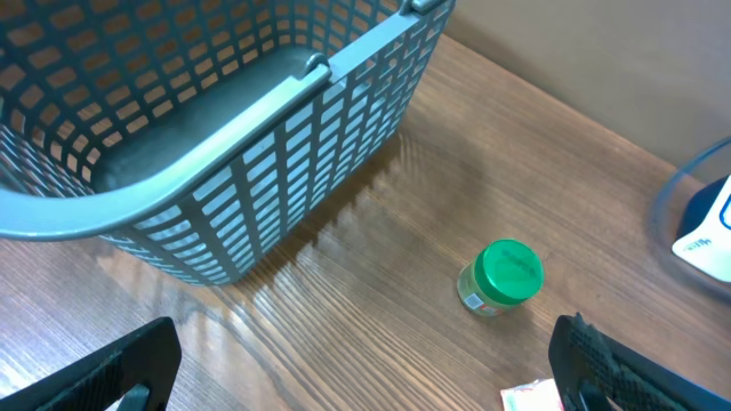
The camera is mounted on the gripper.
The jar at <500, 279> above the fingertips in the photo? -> yes
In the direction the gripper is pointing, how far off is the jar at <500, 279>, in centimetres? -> approx. 23.3cm
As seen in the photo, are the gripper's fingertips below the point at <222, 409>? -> no
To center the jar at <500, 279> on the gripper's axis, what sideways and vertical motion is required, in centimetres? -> right: 13.6cm and down: 15.9cm
